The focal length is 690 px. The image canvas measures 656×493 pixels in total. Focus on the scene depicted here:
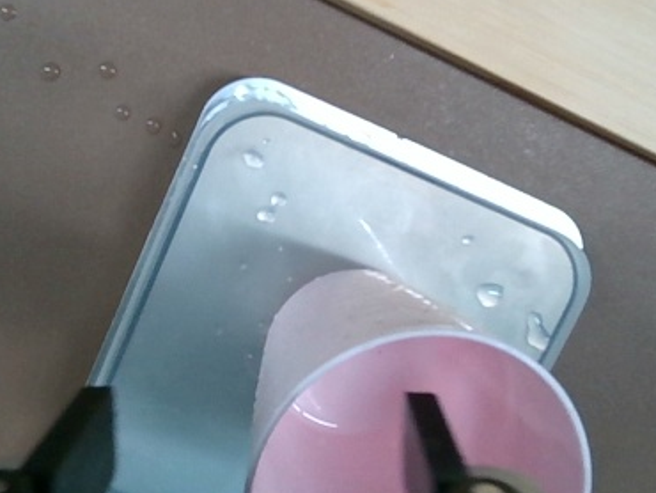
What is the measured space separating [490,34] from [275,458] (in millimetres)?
157

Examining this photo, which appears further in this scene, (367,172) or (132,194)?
(132,194)

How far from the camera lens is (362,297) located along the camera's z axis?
0.188 m

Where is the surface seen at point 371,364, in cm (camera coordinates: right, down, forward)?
(1.3, 3.7, 22.1)

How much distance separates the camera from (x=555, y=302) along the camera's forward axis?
0.240m

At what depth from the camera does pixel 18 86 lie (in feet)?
0.766

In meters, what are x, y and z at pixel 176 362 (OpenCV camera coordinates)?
(-0.050, 0.038, 0.226)

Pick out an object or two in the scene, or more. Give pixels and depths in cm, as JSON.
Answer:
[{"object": "scale plate", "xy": [245, 266], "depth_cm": 22.0}, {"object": "cup", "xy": [509, 426], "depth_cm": 18.7}]

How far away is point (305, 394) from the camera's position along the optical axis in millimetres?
224

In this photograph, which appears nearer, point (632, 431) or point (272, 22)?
point (272, 22)

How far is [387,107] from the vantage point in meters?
0.252

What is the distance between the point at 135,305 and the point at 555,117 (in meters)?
0.169

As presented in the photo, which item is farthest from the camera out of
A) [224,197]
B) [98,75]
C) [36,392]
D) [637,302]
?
[637,302]

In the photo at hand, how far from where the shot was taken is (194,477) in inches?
9.31

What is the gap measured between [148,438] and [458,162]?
14.8 cm

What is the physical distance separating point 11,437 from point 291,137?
0.162m

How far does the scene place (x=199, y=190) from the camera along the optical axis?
0.214 m

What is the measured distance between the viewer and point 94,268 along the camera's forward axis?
0.831ft
